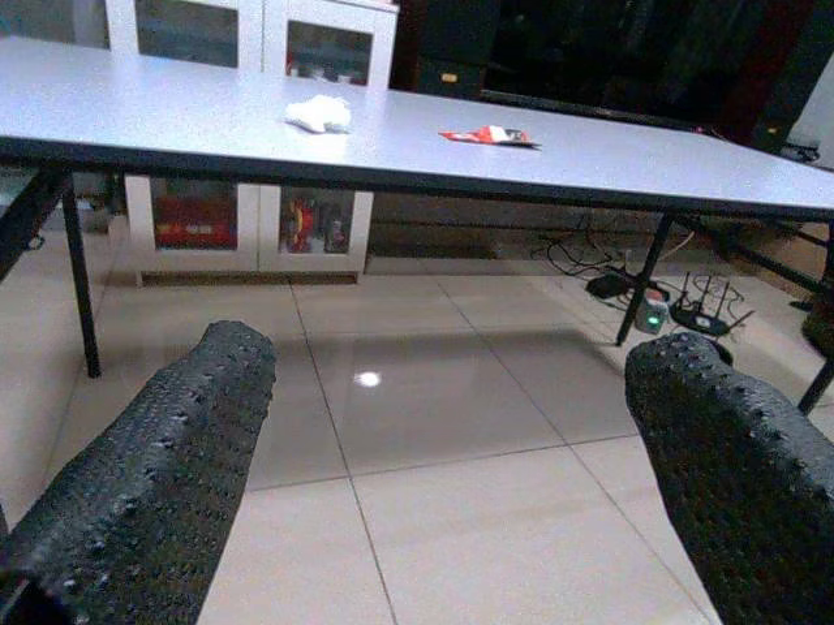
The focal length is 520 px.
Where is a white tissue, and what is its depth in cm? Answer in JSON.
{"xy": [326, 113], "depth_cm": 62.2}
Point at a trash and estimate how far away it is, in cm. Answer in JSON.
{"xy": [493, 136], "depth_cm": 76.0}
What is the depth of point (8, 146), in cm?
43.1
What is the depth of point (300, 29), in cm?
137.5
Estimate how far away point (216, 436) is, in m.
0.078
